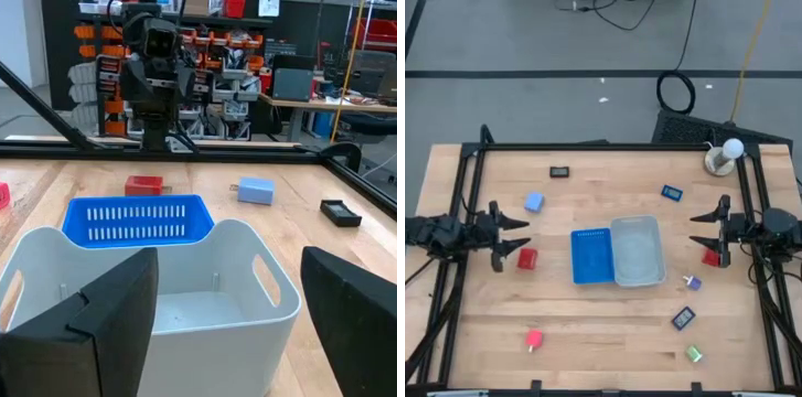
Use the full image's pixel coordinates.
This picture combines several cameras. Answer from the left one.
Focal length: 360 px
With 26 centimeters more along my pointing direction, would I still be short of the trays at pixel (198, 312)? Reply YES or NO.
NO
